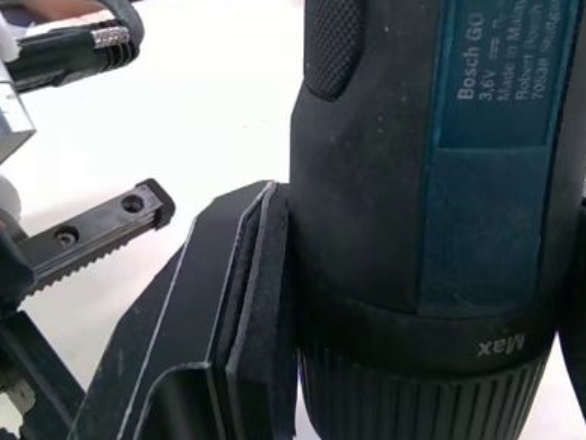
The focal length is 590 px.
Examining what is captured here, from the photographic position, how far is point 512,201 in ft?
0.213

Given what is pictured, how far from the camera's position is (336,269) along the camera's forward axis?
0.074 m

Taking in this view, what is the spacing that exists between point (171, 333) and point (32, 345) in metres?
0.091

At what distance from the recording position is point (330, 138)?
0.067m

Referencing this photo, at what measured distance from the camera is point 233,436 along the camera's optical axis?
0.063 meters

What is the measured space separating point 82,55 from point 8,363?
70 mm

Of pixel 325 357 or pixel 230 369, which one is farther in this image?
pixel 325 357

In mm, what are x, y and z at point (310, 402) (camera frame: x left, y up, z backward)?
(-3, -29, -98)

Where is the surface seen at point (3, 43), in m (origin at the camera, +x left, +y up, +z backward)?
(0.048, 0.030, -0.099)

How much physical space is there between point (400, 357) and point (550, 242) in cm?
2.3

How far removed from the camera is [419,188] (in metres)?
0.064

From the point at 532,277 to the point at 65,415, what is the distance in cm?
10.6

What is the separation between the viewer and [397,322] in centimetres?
7.3

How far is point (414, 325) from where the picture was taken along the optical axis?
7.2cm

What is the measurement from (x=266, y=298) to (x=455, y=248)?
0.86 inches

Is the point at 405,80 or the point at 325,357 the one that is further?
the point at 325,357

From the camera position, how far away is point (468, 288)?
69 mm

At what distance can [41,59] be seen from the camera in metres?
0.116

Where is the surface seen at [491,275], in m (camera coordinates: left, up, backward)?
(-0.023, -0.007, -0.069)
